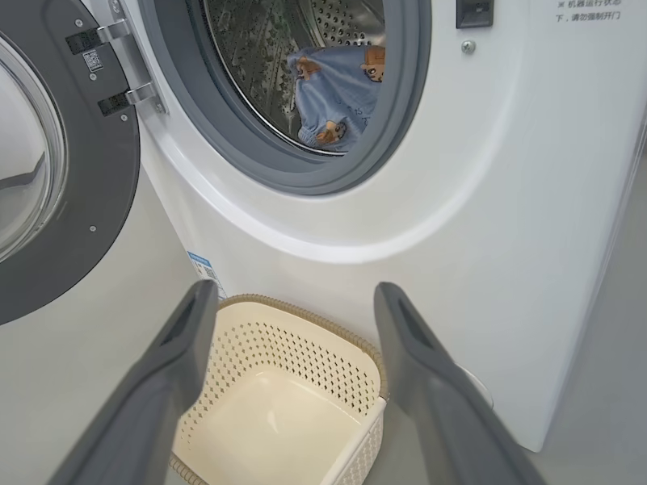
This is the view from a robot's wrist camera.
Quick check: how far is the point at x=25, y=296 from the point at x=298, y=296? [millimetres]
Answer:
339 mm
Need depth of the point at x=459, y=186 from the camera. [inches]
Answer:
11.5 in
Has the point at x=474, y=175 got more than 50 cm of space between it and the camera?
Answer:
No
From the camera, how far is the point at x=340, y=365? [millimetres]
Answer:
483 mm
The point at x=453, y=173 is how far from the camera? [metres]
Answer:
0.295 m
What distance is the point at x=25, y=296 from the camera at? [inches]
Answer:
17.8 in
